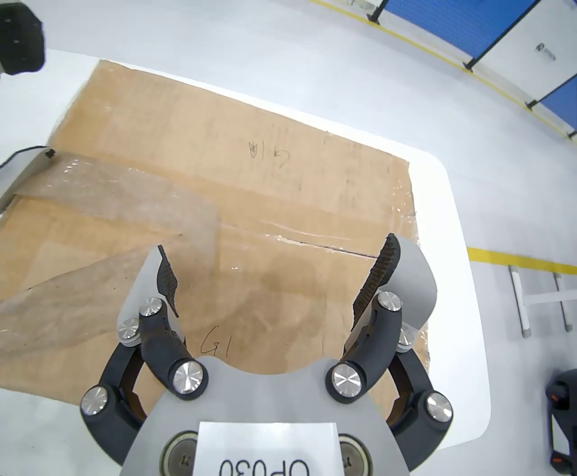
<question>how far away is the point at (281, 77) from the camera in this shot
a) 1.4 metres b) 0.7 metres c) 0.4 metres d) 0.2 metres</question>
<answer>a) 1.4 metres</answer>
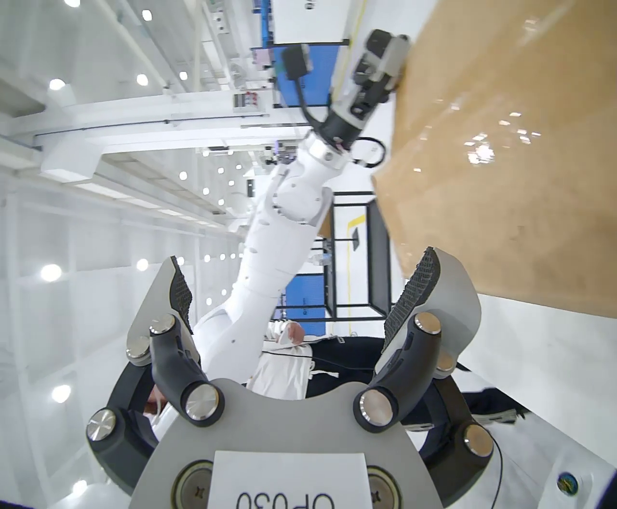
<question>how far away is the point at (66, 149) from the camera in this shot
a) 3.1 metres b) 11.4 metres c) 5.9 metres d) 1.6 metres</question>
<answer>a) 3.1 metres</answer>
